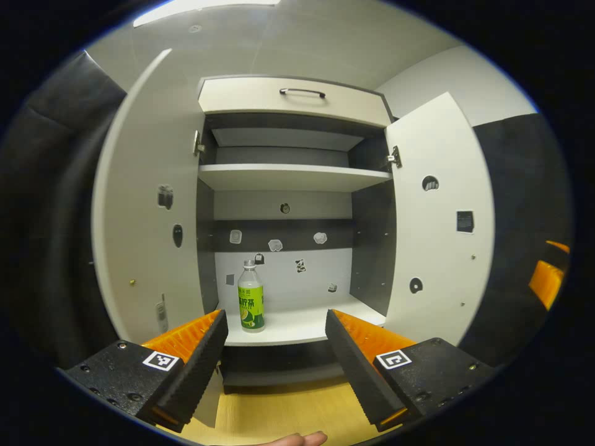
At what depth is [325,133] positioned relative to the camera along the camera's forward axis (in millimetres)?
534

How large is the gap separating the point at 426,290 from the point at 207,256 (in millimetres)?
549

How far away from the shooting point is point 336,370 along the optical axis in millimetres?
428

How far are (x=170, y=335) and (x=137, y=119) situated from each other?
22.0cm

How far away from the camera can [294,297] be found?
2.120 ft

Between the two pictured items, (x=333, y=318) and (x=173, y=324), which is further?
(x=173, y=324)

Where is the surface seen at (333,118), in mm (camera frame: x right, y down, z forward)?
(96, -295, 427)

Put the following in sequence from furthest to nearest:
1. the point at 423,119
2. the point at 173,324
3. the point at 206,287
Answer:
the point at 206,287 → the point at 423,119 → the point at 173,324

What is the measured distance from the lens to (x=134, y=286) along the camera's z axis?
133mm

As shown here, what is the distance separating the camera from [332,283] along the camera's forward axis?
674 mm

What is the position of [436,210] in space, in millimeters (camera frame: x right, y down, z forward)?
(275, -28, 321)

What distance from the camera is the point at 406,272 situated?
39.6 cm

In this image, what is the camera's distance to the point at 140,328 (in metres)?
0.122

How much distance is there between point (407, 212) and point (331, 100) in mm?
365

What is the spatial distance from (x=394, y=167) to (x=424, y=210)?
15.9cm

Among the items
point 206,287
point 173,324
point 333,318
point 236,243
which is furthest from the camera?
point 236,243

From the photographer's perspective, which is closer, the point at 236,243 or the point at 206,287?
the point at 206,287

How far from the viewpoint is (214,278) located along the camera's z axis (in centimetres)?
57.2

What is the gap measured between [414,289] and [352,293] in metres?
0.332

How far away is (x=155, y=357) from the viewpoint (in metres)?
0.053

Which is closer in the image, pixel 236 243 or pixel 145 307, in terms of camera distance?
pixel 145 307

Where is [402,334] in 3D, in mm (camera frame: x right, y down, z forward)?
(260, 296, 351)

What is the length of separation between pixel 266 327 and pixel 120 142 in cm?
53.1
